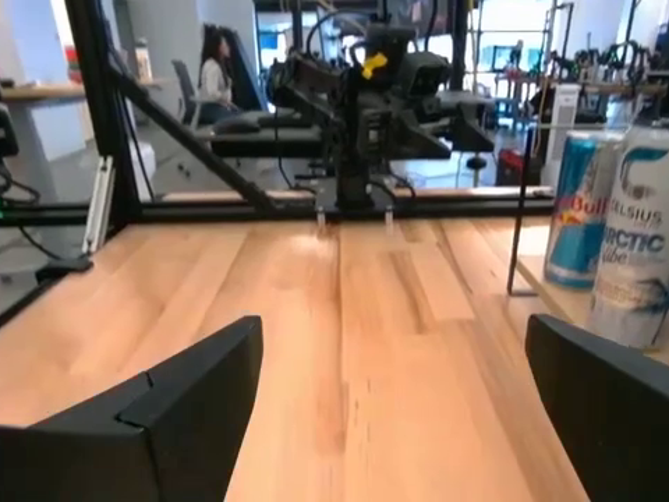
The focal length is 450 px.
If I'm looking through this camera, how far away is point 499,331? In this image, the depth of point 499,331 is roughly 16.7 in.
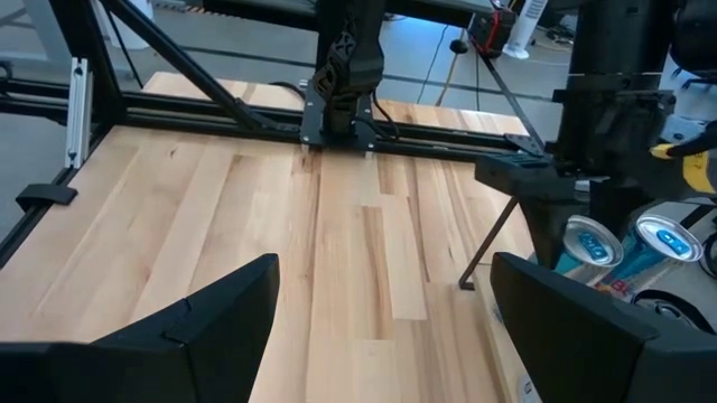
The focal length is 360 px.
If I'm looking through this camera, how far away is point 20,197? In this image, the depth of point 20,197 is roughly 17.5 in.
